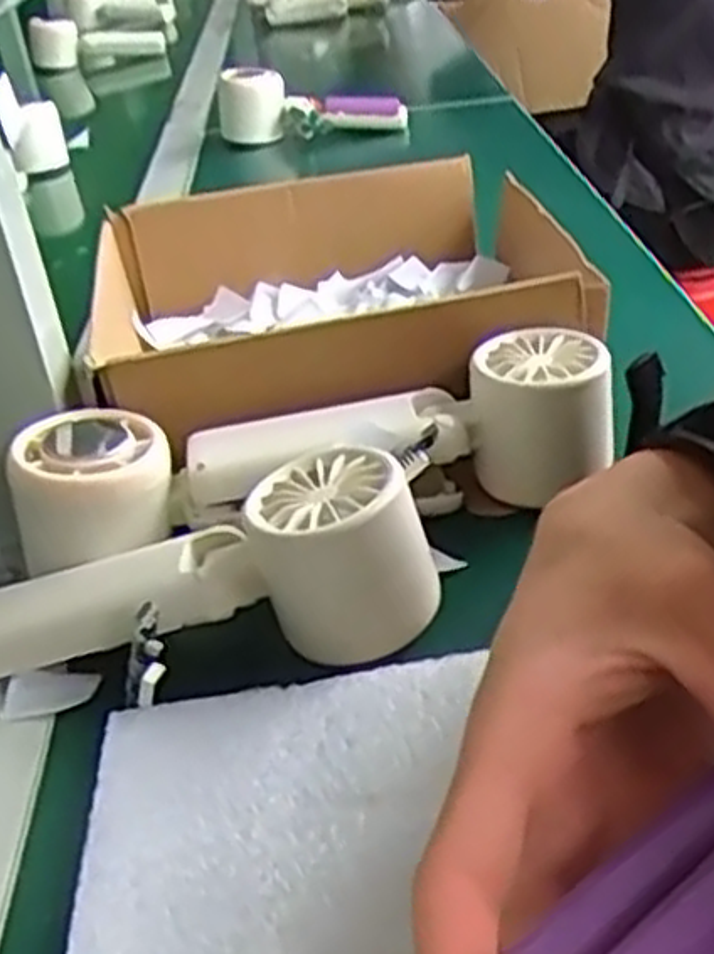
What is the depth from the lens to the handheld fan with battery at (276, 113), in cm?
103.2
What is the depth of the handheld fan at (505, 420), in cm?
44.1
